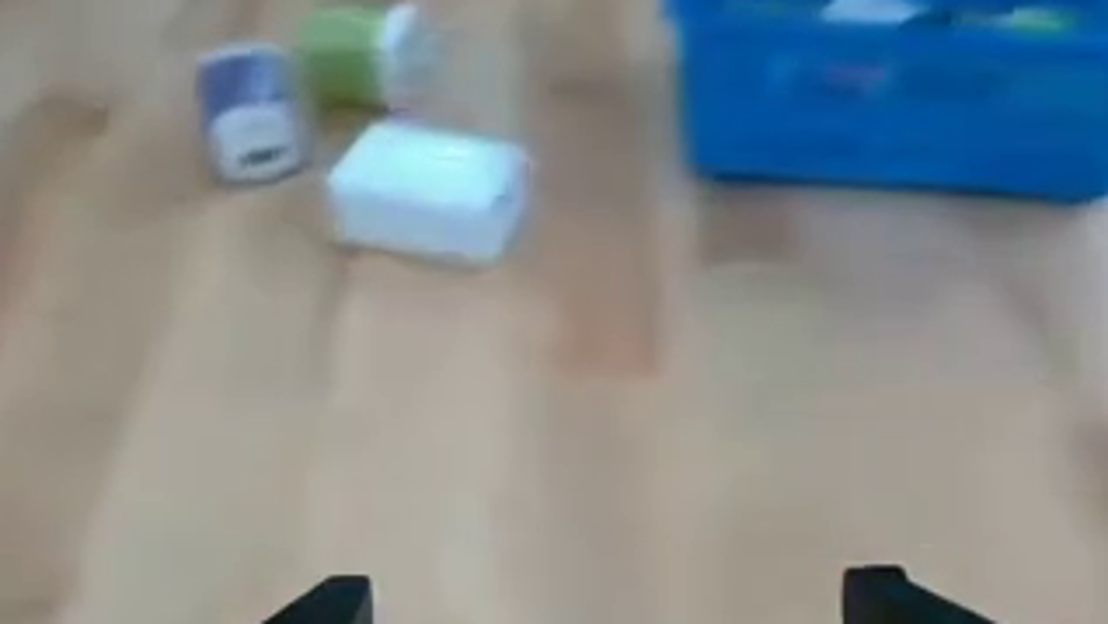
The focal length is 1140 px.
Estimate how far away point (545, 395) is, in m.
0.287
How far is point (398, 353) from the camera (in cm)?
29.8
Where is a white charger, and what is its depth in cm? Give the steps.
Location: (426, 186)
Edges: (333, 174), (524, 210)
Apparent size = √((524 - 333)² + (210 - 174)²) = 194 px
Physical size ≈ 5.6 cm
Distance = focal length · physical size / apparent size = 1140 · 5.6 / 194 = 32.9 cm
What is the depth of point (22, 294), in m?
0.316
